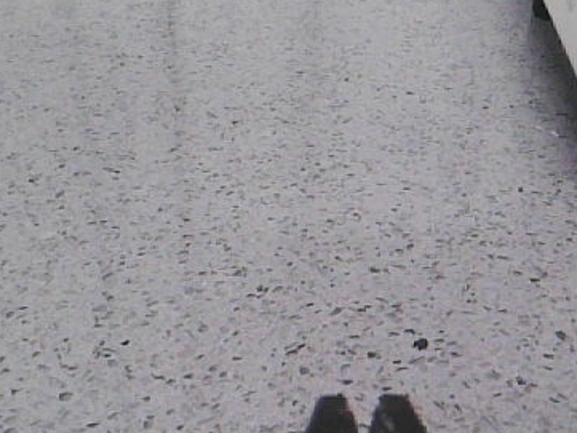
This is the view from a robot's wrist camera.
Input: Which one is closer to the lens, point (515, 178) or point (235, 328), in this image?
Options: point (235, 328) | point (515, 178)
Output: point (235, 328)
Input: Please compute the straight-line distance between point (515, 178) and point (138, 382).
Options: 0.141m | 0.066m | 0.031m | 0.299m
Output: 0.141m
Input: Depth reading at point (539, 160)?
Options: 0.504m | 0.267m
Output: 0.267m
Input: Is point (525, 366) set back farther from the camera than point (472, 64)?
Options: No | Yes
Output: No
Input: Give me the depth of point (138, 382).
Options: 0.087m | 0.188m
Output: 0.188m
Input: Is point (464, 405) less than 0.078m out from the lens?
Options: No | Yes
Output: No
